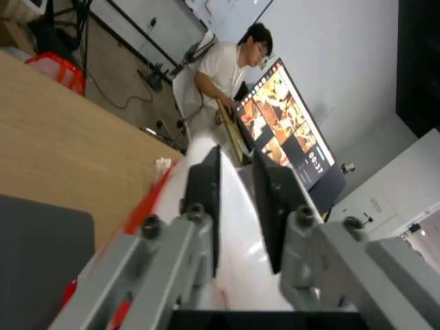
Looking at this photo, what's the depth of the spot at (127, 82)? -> The spot at (127, 82) sits about 2.47 meters away.
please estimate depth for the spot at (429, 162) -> The camera is 3.39 meters from the spot at (429, 162).
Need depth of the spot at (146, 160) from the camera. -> 0.68 meters.
